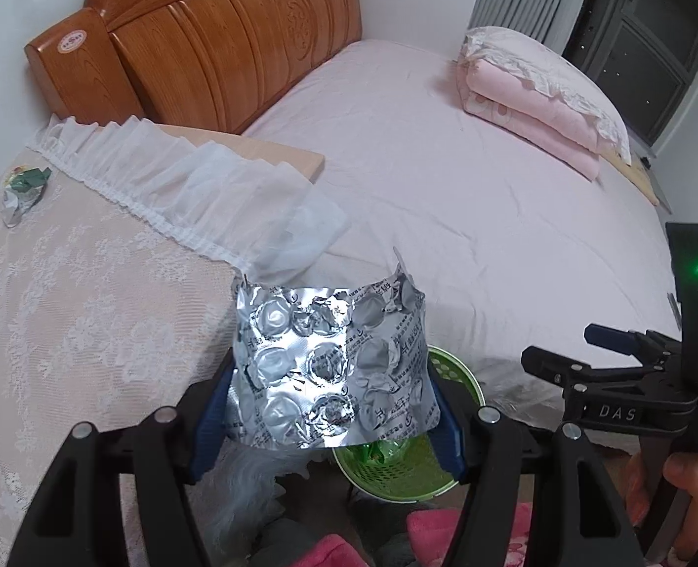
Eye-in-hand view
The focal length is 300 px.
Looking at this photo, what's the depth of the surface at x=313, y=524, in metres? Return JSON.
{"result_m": 0.737}
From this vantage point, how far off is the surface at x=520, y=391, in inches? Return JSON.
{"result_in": 23.0}
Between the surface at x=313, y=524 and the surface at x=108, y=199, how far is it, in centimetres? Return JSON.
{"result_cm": 100.0}
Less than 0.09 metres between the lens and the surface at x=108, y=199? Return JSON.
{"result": false}
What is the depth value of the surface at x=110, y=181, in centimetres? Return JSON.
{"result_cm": 22.6}
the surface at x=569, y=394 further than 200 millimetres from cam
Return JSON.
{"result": false}
